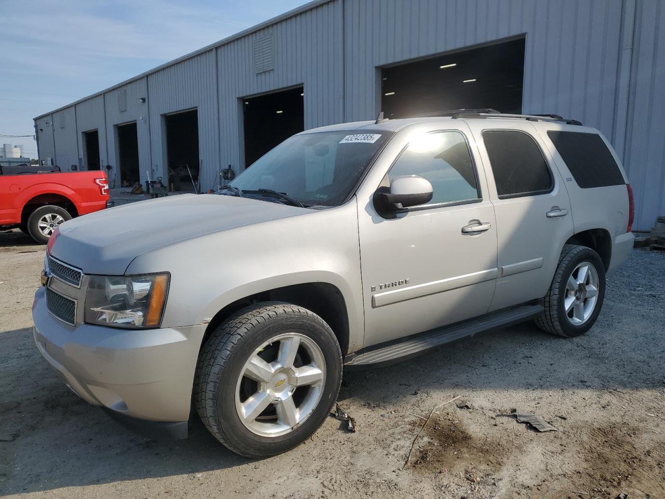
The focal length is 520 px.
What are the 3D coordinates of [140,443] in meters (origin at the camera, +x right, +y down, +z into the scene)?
(-1.11, 1.12, 2.98)

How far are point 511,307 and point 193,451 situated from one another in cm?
267

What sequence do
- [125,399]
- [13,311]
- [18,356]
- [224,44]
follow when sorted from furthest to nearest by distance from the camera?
[224,44]
[13,311]
[18,356]
[125,399]

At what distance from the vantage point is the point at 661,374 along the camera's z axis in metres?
3.81

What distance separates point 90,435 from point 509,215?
3.15m

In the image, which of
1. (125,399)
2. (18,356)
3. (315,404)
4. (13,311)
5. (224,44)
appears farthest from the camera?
(224,44)

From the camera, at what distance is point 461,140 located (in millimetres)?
3752

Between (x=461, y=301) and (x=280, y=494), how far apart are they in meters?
1.79

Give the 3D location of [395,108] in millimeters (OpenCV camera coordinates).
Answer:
(2999, -6732, 24688)

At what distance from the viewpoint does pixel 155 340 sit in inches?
93.0

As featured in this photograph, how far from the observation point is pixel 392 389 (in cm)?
362

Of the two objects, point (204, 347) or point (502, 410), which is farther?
point (502, 410)

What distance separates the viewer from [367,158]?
3.34 m

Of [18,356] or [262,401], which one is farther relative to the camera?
[18,356]

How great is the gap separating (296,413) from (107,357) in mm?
1032

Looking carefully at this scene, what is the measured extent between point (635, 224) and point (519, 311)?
6132 mm

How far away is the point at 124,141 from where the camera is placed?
32.1 metres

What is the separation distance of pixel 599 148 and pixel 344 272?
127 inches

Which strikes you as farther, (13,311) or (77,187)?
(77,187)

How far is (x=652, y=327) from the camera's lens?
4.77m

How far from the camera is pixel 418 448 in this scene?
2.86 meters

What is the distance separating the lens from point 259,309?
268 centimetres

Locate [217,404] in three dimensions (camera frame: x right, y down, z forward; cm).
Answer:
(-56, 76, 251)
